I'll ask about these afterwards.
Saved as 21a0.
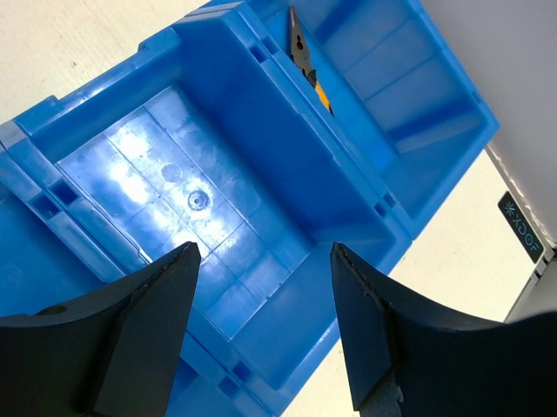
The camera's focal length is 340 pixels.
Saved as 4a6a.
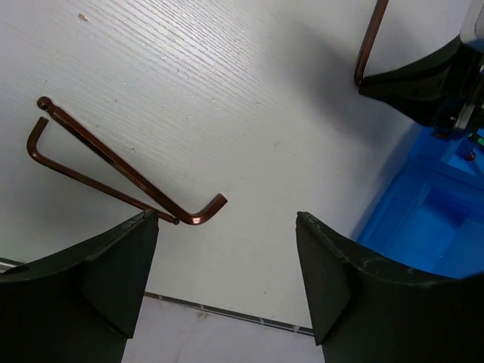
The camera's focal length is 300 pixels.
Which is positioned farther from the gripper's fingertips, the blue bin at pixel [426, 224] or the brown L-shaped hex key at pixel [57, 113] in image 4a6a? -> The blue bin
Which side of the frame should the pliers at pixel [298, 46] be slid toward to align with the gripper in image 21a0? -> Left
